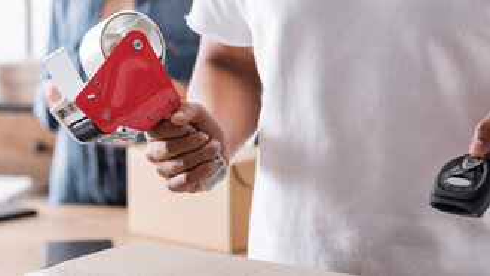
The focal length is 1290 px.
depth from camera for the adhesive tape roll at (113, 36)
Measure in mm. 1622
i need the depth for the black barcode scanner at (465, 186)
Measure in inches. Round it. 59
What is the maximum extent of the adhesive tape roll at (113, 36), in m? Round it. 0.10
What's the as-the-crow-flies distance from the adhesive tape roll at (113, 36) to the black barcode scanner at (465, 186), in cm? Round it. 48
